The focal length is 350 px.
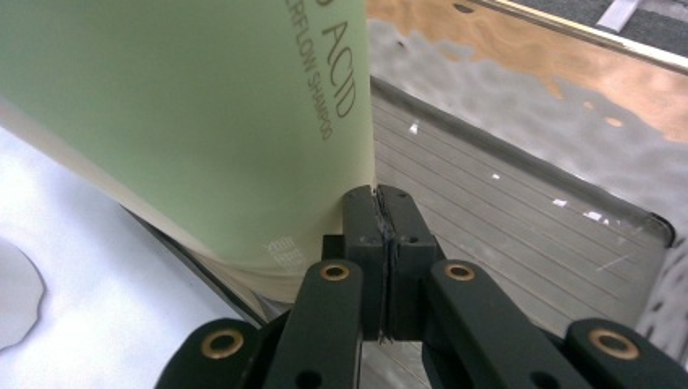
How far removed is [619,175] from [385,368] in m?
0.143

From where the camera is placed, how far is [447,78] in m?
0.193

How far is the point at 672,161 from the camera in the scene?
0.478 ft

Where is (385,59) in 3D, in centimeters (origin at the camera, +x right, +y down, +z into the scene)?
(2.5, -8.2, 21.3)

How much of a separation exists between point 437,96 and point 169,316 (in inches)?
7.41

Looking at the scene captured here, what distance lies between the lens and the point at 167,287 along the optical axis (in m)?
0.182

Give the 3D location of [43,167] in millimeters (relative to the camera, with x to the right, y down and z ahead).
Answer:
(-197, -17, 229)

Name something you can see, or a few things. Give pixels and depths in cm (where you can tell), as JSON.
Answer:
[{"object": "tray floor", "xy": [503, 243], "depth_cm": 17.3}, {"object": "green bottle", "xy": [203, 122]}]

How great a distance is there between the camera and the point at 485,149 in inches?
7.77

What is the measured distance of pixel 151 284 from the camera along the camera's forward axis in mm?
184

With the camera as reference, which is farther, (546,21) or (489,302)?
(546,21)

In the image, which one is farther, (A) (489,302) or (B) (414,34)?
(B) (414,34)

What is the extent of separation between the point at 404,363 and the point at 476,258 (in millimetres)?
60

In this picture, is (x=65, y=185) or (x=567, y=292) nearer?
(x=567, y=292)

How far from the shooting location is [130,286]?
0.606 feet

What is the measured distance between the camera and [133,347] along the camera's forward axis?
170mm

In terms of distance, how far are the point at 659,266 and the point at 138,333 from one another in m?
0.249

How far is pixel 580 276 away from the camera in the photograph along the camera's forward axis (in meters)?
0.162
